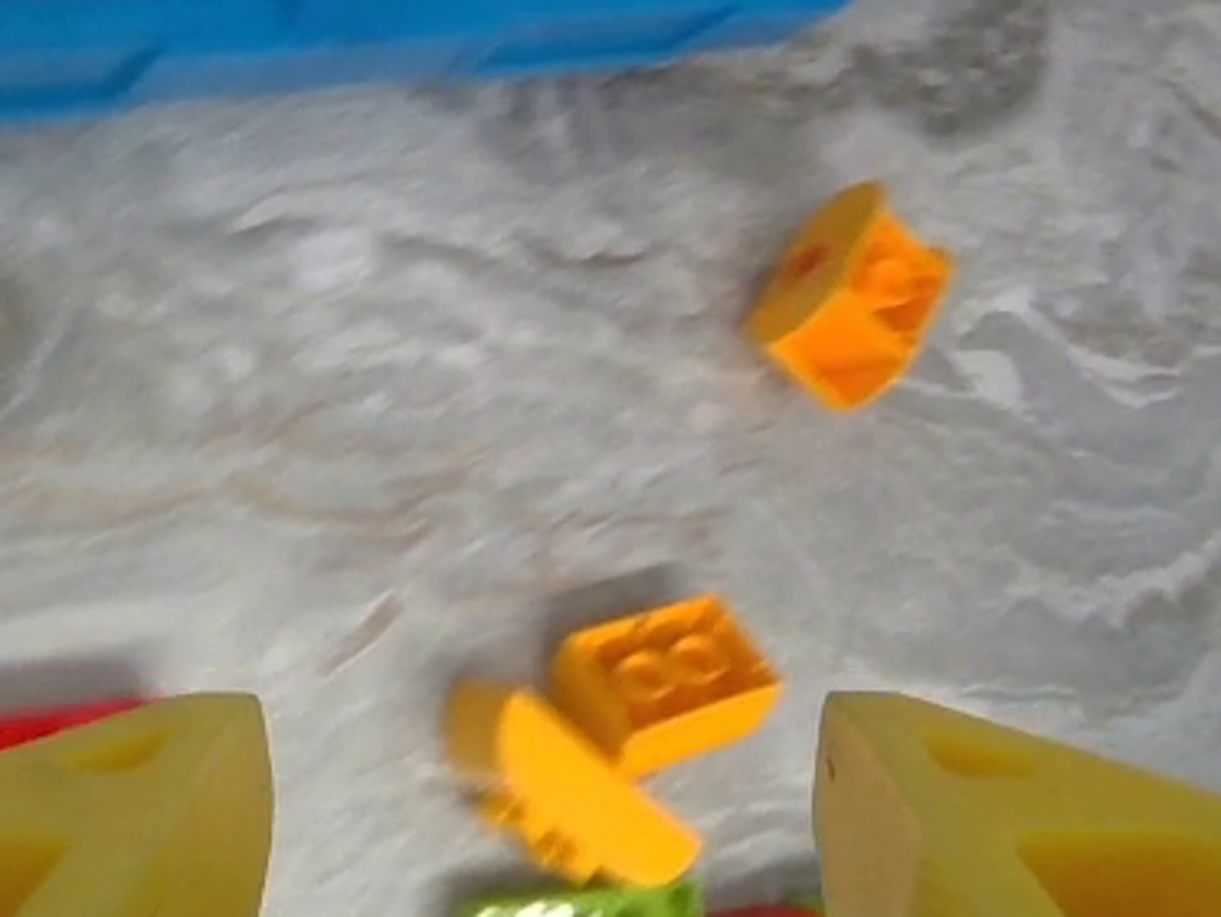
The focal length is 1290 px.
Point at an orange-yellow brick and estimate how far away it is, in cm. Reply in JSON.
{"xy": [662, 686], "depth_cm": 31.5}
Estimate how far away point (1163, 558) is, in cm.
45.5
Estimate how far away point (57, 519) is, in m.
0.280
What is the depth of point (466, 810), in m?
0.310
